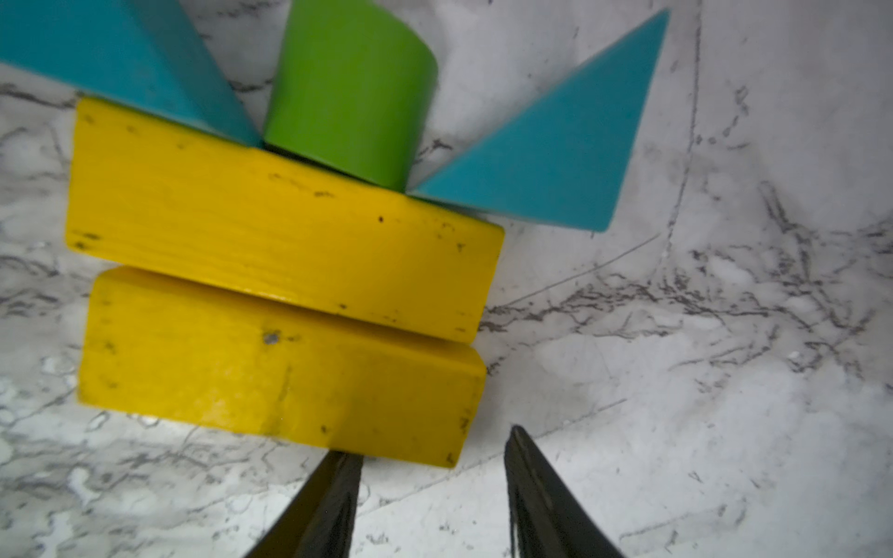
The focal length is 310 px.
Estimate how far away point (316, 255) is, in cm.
7.0
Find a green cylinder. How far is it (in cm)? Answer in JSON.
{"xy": [355, 84], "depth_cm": 6.3}
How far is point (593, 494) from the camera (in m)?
0.116
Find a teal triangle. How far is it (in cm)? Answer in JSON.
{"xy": [544, 173], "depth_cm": 6.0}
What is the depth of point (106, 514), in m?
0.089
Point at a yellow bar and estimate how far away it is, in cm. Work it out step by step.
Location: (200, 208)
Edge pixels: (254, 294), (294, 161)
Apparent span = sqrt((294 - 254)^2 + (294 - 161)^2) = 139 px
Physical span ≈ 2.8 cm
Distance = focal length * physical span / apparent span = 310 * 2.8 / 139 = 6.2 cm
